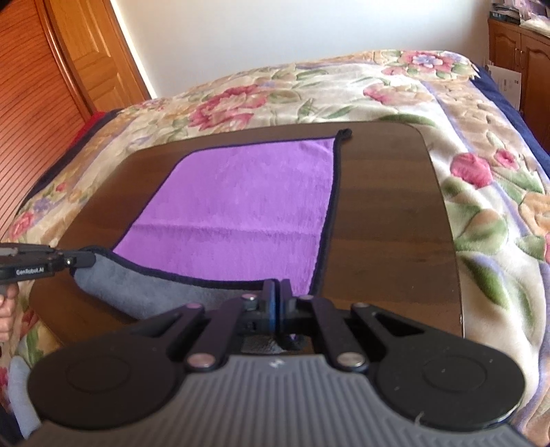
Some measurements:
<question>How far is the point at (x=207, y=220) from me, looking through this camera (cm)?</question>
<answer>29.5cm.</answer>
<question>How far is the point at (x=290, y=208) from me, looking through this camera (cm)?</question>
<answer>27.6cm.</answer>
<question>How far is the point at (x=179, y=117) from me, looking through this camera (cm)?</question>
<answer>69.4cm.</answer>
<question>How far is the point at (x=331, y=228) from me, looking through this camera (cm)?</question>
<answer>24.7cm.</answer>
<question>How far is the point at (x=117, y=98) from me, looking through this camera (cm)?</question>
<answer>137.9cm.</answer>
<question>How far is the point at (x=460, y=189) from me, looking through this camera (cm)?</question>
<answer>24.4cm.</answer>
